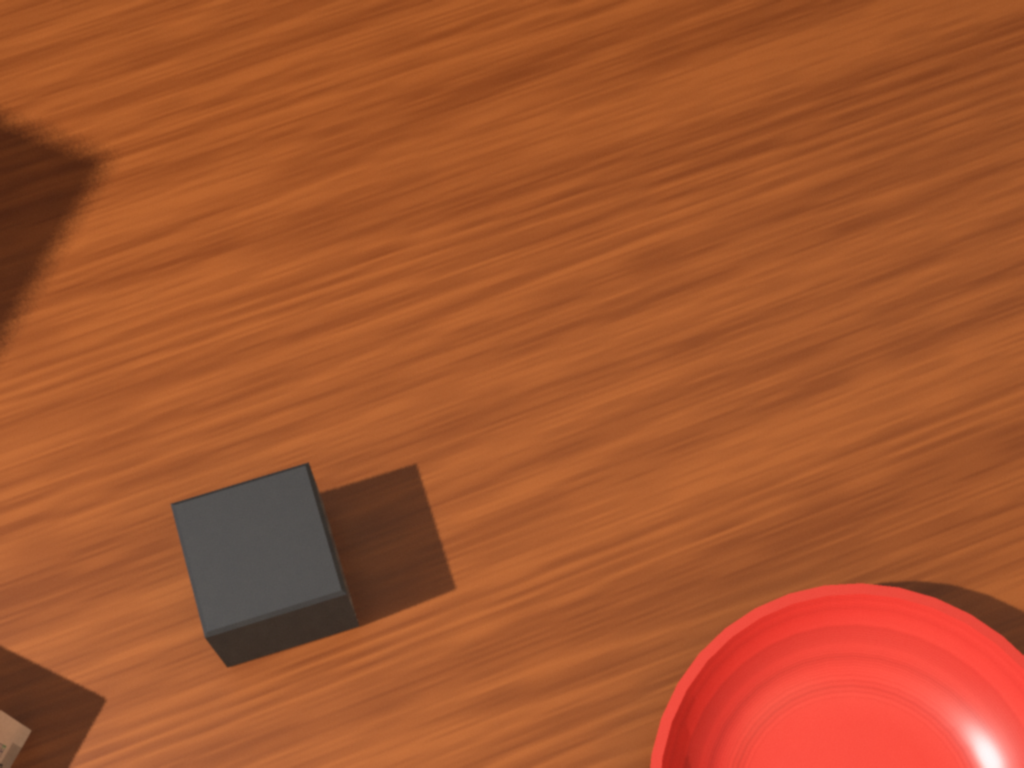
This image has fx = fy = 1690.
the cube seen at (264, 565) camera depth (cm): 46
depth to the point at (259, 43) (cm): 57
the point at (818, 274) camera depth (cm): 54
